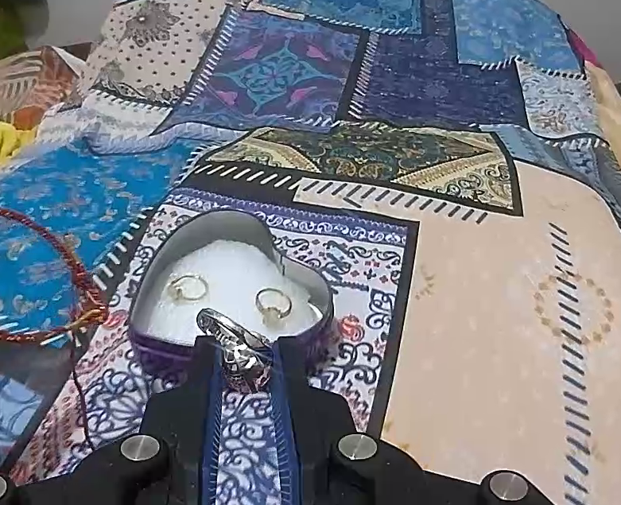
Q: What's the range from the camera to the heart-shaped purple jewelry box at (234, 291)? Tell me briefly.
A: 25.4cm from the camera.
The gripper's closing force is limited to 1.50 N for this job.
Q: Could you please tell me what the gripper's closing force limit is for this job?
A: The closing force limit is 1.50 N.
Q: Who's farther from the camera here, the point at (475, 446) or the patchwork bedspread at (532, 311)? Tell me briefly.
A: The patchwork bedspread at (532, 311) is further away.
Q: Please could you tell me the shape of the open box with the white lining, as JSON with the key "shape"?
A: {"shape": "heart"}
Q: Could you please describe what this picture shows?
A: A black gripper holds a silver-coloured ring in front of an open box with two more rings inside, all over a patchwork-patterned fabric with a red braided cord at the left.
Q: Can you tell how far the point at (178, 170) is from the camera? Tell me briefly.
A: It's about 39.1cm away.
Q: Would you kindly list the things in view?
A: There are three rings, an open box, a red braided cord, a patchwork-patterned cloth and a black gripper.
